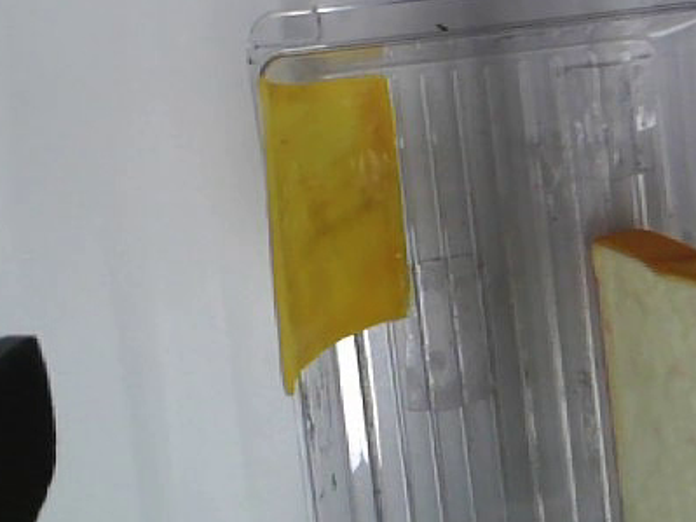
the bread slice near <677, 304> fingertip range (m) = 0.141
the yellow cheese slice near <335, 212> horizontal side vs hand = left
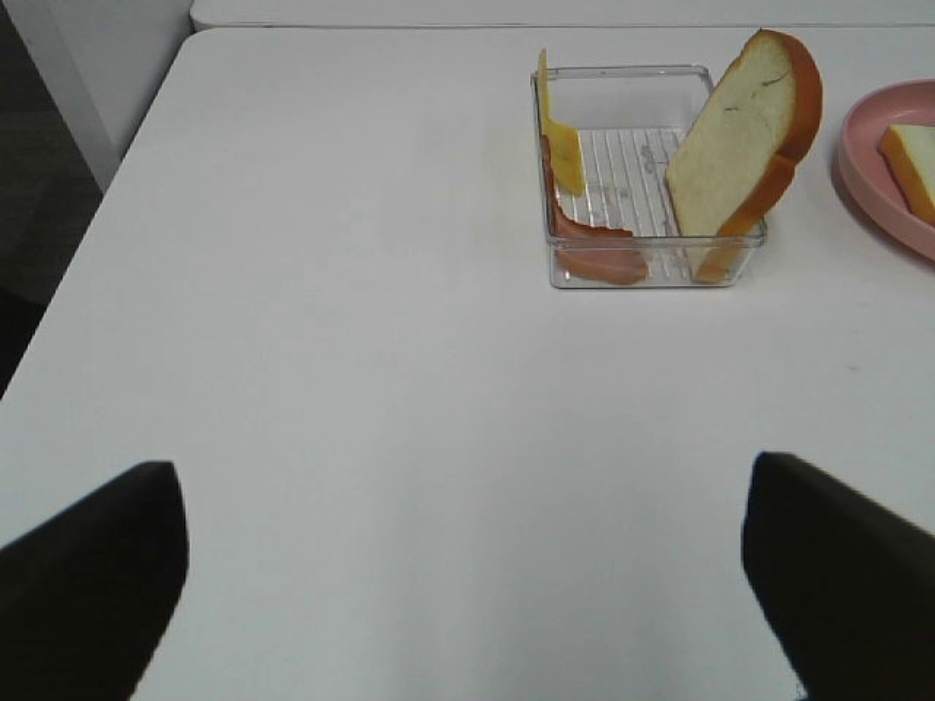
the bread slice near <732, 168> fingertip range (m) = 0.381
